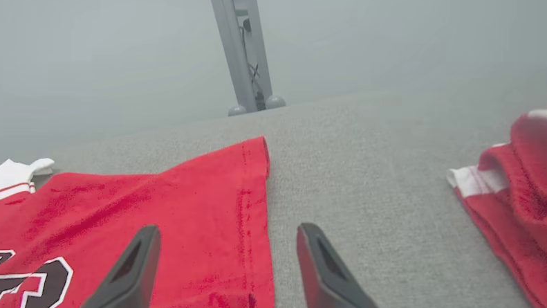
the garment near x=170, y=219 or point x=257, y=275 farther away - the garment near x=170, y=219
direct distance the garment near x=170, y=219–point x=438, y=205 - 18 centimeters
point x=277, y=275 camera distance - 20 centimeters
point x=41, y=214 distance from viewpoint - 26 centimeters
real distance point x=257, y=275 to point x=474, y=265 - 12 centimeters
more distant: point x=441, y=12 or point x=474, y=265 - point x=441, y=12
